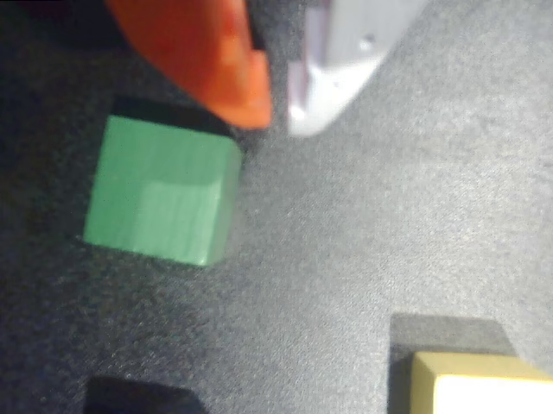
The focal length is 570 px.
Relative to the camera, the spot at pixel 238,197 sits at a depth of 16.1 cm.
Seen from the camera, the spot at pixel 443,72 lies at a depth of 16.1 cm.
Looking through the camera, the spot at pixel 336,126 is about 16.1 cm away.
Looking through the camera, the spot at pixel 477,124 is about 15.9 cm away.
